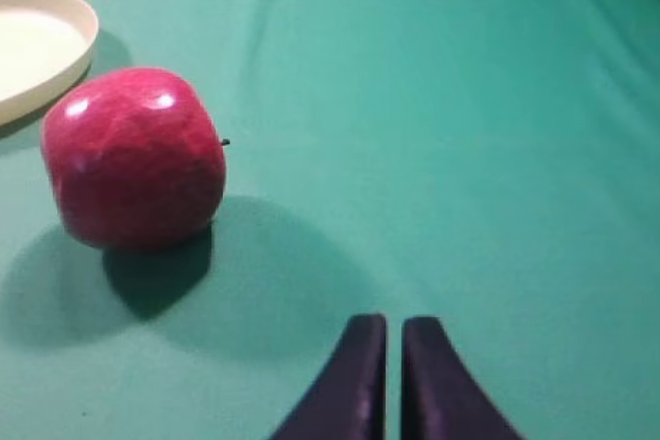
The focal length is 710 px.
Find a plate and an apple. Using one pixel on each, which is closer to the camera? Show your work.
Plate: pixel (13, 45), depth ≈ 48.1 cm
Apple: pixel (130, 145), depth ≈ 28.7 cm
Compare the depths: 28.7 < 48.1
Answer: apple
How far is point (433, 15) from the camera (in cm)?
53.2
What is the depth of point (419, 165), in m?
0.385
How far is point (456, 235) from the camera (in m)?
0.341
